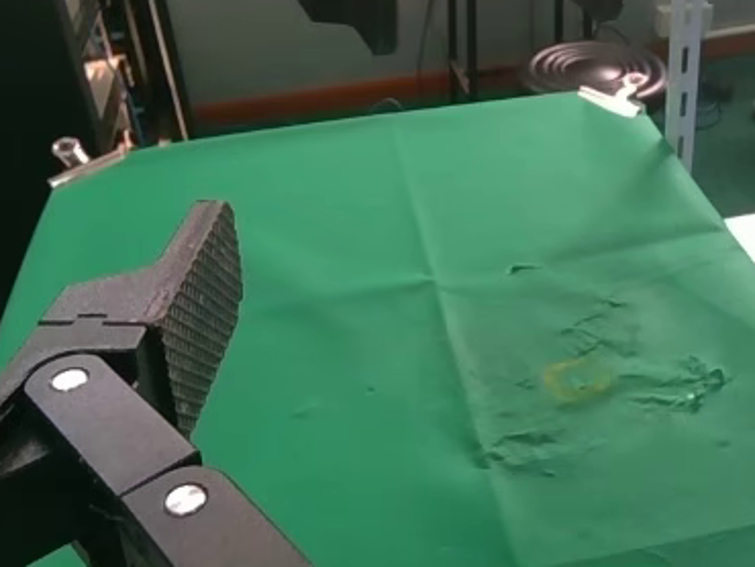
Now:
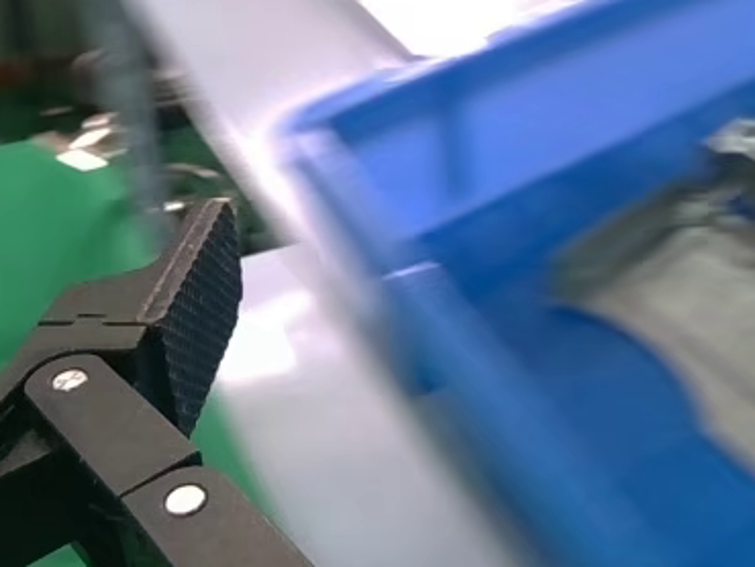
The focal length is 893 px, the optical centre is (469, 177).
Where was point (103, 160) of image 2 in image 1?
[640, 109]
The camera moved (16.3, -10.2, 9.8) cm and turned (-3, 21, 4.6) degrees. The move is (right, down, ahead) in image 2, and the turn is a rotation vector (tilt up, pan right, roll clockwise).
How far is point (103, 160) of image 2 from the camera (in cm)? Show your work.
Same point in image 1: (640, 109)
Lens distortion: small
Without the rotation = (640, 109) rotated by (3, -21, -4.6) degrees = (301, 61)
Disparity in x = 301 − 103 = 198 px
Pixels from centre = 301 − 469 = -168 px
Depth = (focal length × move right − pixels from centre × move ahead) / disparity = (893 × 16.3 − (-168) × 9.8) / 198 = (14555.9 − (-1646.4)) / 198 = 16202.3 / 198 = 81.8 cm
